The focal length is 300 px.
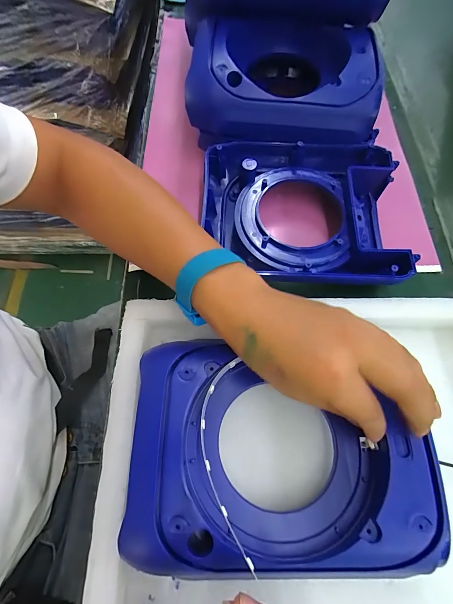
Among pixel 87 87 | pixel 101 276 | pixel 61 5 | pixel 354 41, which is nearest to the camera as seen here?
pixel 354 41

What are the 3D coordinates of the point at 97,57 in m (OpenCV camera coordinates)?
(-0.288, -0.545, 0.678)

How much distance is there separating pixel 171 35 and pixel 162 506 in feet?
2.501

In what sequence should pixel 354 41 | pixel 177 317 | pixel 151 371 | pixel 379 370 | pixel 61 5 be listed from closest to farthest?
pixel 379 370 < pixel 151 371 < pixel 177 317 < pixel 354 41 < pixel 61 5

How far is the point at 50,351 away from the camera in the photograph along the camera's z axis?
433mm

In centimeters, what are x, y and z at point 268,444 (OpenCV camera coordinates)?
(3.8, 12.8, 27.4)

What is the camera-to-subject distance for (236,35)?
0.385m

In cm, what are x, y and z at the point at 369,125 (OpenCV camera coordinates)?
(17.2, -21.2, 36.5)

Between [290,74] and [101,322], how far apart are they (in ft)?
1.588

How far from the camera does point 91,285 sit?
47.66 inches

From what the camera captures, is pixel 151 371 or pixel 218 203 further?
pixel 218 203

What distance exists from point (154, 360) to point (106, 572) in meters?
0.150

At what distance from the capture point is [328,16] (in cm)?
37.4

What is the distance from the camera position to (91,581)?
0.211 metres

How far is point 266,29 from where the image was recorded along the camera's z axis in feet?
1.262

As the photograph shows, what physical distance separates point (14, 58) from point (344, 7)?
0.697 metres

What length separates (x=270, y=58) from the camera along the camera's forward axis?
1.361 feet

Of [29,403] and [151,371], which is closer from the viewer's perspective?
[151,371]

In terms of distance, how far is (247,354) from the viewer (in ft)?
0.731

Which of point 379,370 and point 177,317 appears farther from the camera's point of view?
point 177,317

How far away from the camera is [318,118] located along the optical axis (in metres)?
0.349

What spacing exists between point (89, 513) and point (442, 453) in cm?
38.0

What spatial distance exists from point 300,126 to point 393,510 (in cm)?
37.7
